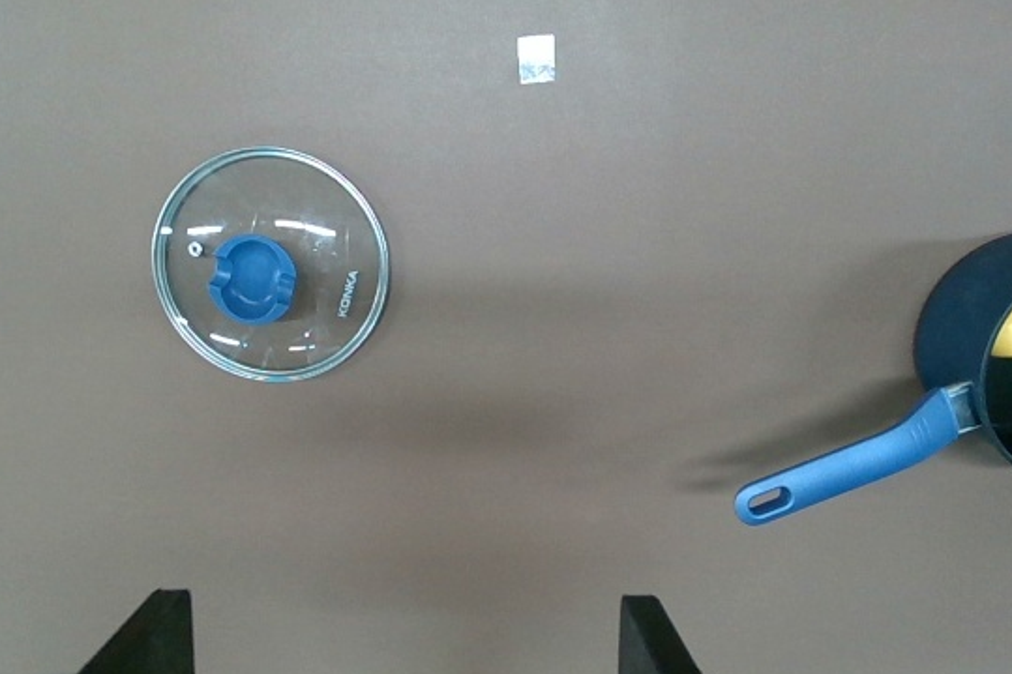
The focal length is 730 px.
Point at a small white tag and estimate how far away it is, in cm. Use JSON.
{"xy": [538, 60], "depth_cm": 49.4}
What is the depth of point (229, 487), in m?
0.579
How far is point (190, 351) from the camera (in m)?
0.550
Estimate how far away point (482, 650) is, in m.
0.616
